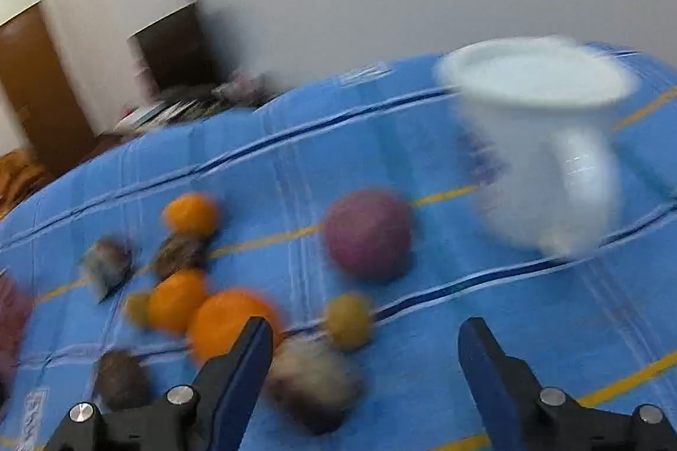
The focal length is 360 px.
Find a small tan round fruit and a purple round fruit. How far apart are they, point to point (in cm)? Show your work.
Small tan round fruit: at (347, 317), depth ≈ 16.4 cm
Purple round fruit: at (367, 226), depth ≈ 16.9 cm
Difference across the image ≈ 4.3 cm
Depth difference = 16.9 - 16.4 = 0.5 cm
Straight-line distance = √(difference across the image² + depth difference²) = √(4.3² + 0.5²) = 4.3 cm
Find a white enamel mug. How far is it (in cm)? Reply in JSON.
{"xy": [537, 102], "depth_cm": 12.7}
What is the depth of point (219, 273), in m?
0.231
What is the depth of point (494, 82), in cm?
15.3
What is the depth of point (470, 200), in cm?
23.5
